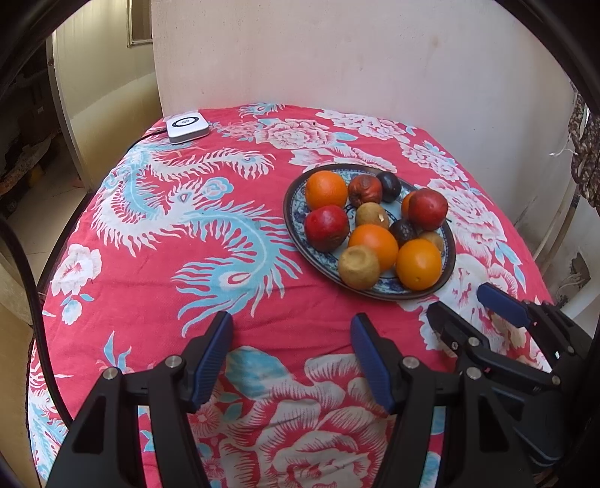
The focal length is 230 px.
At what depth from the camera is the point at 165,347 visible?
0.373ft

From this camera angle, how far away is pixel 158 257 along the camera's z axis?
0.499 ft

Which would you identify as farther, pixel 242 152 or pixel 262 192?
pixel 242 152

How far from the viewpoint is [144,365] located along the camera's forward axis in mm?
105

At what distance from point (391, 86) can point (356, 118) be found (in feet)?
0.37

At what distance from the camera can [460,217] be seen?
208 mm

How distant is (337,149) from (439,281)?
0.21 meters

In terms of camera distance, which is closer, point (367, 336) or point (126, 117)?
point (367, 336)

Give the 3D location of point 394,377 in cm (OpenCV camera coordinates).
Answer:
(3.8, 4.4, 6.8)

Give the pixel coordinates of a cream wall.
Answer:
[338, 56]

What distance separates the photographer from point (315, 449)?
3.37 inches

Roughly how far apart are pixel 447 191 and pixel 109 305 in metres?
0.38

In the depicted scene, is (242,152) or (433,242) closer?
(433,242)

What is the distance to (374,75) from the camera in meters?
0.31

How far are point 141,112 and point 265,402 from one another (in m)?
2.24

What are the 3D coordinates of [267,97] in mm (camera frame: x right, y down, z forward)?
(-40, -291, 346)

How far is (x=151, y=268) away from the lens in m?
0.14

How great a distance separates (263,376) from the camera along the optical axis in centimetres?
11.0
